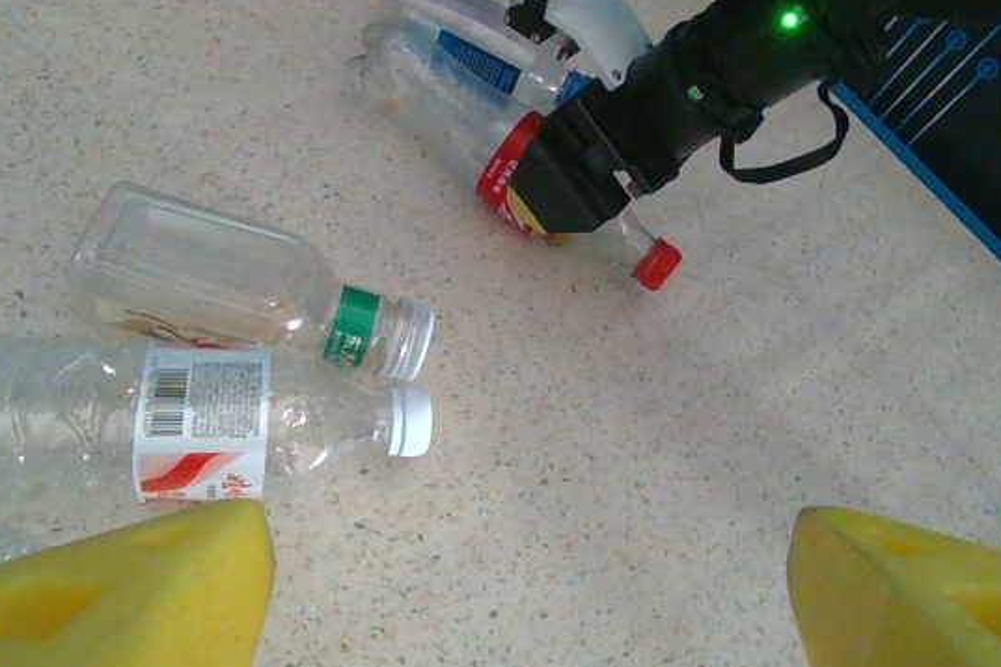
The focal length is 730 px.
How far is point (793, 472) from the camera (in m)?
0.43
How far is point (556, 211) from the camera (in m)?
0.40
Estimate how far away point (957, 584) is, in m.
0.07
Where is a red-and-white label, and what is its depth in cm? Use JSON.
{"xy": [202, 431], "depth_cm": 28.2}
